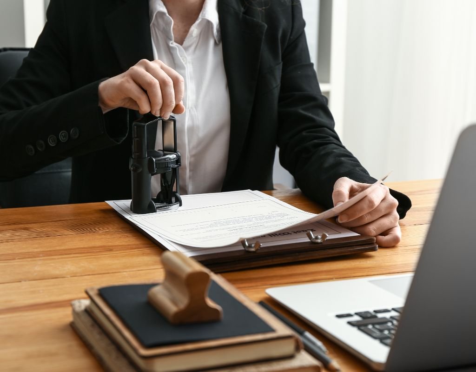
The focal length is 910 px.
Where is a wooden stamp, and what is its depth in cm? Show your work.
Pixel: (184, 292)
Edge pixels: (163, 253), (201, 322)
Span in the image = sqrt((201 - 163)^2 + (322 - 253)^2) = 79 px
Actual span: about 6.7 cm
Distance from the camera = focal length * actual span / span in the image = 910 * 6.7 / 79 = 77.2 cm
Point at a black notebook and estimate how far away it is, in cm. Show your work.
Pixel: (180, 333)
Edge pixels: (107, 304), (273, 330)
Span in the image = sqrt((273 - 107)^2 + (330 - 304)^2) = 168 px
Actual span: about 14.3 cm
Distance from the camera = focal length * actual span / span in the image = 910 * 14.3 / 168 = 77.5 cm
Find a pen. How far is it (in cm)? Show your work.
Pixel: (306, 340)
Edge pixels: (260, 301), (339, 369)
Span in the image = sqrt((339 - 260)^2 + (369 - 301)^2) = 104 px
Actual span: about 9.4 cm
Distance from the camera = focal length * actual span / span in the image = 910 * 9.4 / 104 = 82.2 cm
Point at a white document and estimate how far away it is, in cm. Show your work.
Pixel: (234, 222)
Edge pixels: (114, 209), (380, 180)
Span in the image = sqrt((380 - 114)^2 + (209 - 180)^2) = 268 px
Actual span: about 36.0 cm
Distance from the camera = focal length * actual span / span in the image = 910 * 36.0 / 268 = 122.2 cm
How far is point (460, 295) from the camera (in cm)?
76.7
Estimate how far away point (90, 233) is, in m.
1.241
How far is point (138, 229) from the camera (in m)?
1.243
